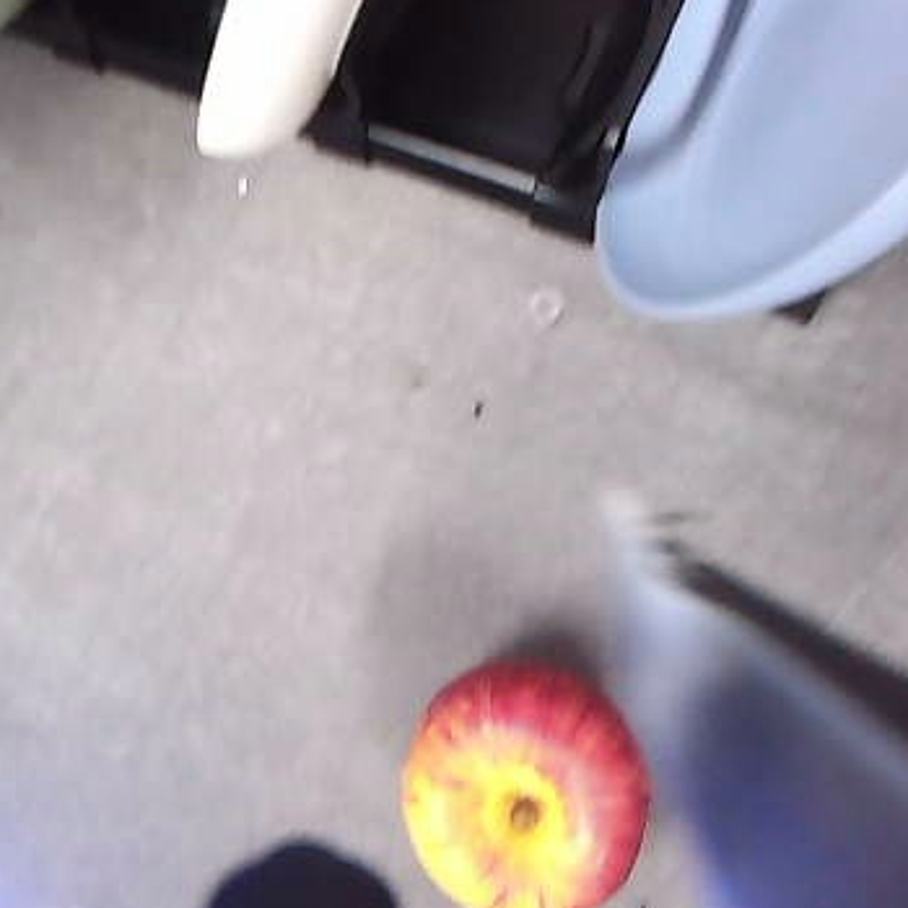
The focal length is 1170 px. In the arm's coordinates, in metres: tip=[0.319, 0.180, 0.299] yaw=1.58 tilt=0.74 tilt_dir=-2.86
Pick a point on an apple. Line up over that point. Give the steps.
Apple: at (525, 795)
Spot straight below the gripper: (471, 672)
Error right in the picture ≈ 0.028 m
Error up in the picture ≈ -0.023 m
Picture right, in the arm's axes = (cos(yaw), sin(yaw)) = (cos(1.58), sin(1.58)) = (-0.009, 1.000)
Picture up, in the arm's axes = (-sin(yaw), cos(yaw)) = (-1.000, -0.009)
Move = error right · picture right + error up · picture up = 0.028 · (-0.009, 1.000) + (-0.023) · (-1.000, -0.009) = (0.023, 0.028) m
Target = tip + move = (0.319, 0.180) + (0.023, 0.028) = (0.342, 0.208) m
Length of the move = √(0.023² + 0.028²) = 0.036 m
Already lined up (within 0.02 m)? 0.036 ≥ 0.02, so no
